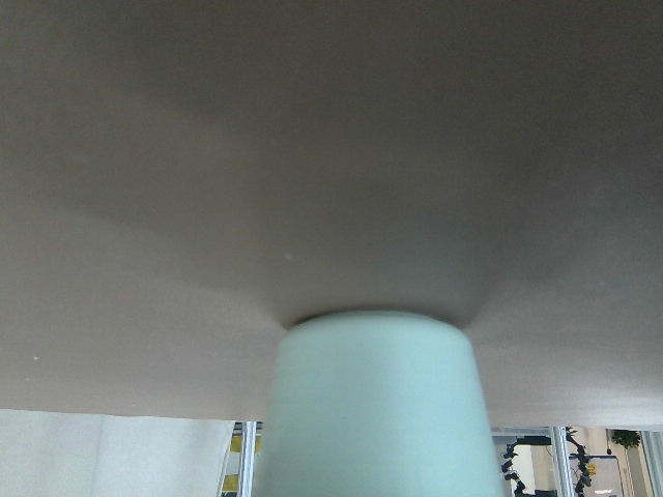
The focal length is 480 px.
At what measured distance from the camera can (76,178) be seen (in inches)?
2.71

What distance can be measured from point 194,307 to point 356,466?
0.06 m

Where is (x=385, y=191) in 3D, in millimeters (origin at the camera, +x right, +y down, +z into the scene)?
(8, -9, 71)

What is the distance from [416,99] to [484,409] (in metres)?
0.10

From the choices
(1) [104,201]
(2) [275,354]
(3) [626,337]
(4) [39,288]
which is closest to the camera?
(1) [104,201]

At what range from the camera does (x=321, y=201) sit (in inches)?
2.90

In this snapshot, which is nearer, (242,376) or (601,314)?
(601,314)

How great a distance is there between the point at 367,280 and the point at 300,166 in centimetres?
5.0

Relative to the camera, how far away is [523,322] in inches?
5.57

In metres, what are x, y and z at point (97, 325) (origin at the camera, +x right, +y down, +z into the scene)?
(-0.076, 0.024, 0.157)

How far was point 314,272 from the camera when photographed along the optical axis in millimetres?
105

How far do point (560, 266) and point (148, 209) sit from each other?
0.260ft

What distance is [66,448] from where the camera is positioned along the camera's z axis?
1.15 meters

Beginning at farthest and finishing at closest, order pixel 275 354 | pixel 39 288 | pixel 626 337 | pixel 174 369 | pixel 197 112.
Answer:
pixel 174 369 > pixel 275 354 > pixel 626 337 > pixel 39 288 > pixel 197 112

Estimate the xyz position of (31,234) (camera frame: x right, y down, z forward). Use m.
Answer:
(-0.055, -0.003, 0.088)

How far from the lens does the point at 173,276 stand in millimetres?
109

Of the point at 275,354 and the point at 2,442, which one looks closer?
the point at 275,354

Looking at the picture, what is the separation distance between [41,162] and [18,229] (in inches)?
1.12

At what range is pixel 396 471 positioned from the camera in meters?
0.10

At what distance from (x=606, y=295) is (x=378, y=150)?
3.33 inches

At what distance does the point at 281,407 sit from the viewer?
126 millimetres

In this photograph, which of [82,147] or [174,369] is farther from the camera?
[174,369]

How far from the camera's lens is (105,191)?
72mm
